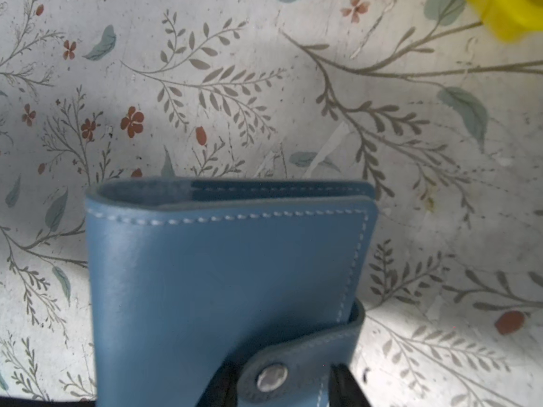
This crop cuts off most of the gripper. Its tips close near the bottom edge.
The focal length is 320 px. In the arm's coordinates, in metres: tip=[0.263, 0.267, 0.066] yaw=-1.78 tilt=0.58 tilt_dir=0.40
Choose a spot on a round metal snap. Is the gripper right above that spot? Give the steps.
Round metal snap: pixel (273, 375)
Going straight down, the gripper lands at: (288, 383)
Offset right in the picture ≈ -0.003 m
Offset up in the picture ≈ 0.004 m
Picture right, in the arm's axes = (cos(yaw), sin(yaw)) = (cos(-1.78), sin(-1.78)) = (-0.208, -0.978)
Picture up, in the arm's axes = (-sin(yaw), cos(yaw)) = (0.978, -0.208)
Move = offset right × picture right + offset up × picture up = -0.003 × (-0.208, -0.978) + 0.004 × (0.978, -0.208) = (0.005, 0.002) m
Target = tip + move = (0.263, 0.267) + (0.005, 0.002) = (0.268, 0.269) m
Length of the move = √(0.005² + 0.002²) = 0.005 m
Lined up (within 0.02 m)? 0.005 < 0.02, so yes
